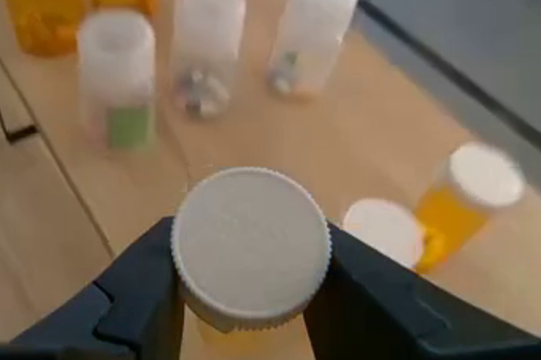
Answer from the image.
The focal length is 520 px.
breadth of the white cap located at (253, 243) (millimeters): 26
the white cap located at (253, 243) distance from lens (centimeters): 8.5
